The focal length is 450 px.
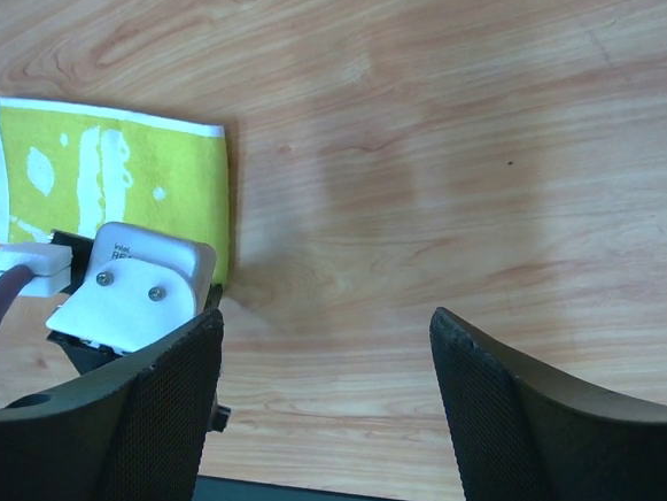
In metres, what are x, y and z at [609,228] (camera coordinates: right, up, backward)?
(0.140, 0.011, -0.225)

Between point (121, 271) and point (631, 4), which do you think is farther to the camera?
point (631, 4)

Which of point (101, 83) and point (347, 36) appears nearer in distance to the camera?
point (347, 36)

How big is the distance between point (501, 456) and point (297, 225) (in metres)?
0.22

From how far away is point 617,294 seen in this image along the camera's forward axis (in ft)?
0.76

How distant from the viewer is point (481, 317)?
0.26 meters

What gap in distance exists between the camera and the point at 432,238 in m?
0.26

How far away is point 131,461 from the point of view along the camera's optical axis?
8.0 centimetres

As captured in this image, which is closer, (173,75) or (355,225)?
(355,225)

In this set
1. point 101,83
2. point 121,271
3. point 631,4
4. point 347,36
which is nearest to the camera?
point 121,271

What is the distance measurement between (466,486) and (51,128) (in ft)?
1.25

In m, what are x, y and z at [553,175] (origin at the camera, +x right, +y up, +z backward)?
(0.113, 0.039, -0.229)

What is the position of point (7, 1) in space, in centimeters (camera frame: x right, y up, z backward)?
(-25.7, 19.6, -34.9)

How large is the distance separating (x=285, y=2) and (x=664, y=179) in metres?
0.22

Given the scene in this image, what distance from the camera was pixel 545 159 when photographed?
0.23m

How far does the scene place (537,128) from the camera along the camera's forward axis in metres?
0.23

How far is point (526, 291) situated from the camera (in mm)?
248

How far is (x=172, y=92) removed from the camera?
0.31m

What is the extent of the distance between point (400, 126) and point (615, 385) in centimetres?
18.6

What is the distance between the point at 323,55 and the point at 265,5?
48 millimetres

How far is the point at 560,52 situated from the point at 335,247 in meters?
0.16

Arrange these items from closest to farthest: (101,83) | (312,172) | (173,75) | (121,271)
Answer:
1. (121,271)
2. (312,172)
3. (173,75)
4. (101,83)

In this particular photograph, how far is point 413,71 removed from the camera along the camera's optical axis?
244 millimetres
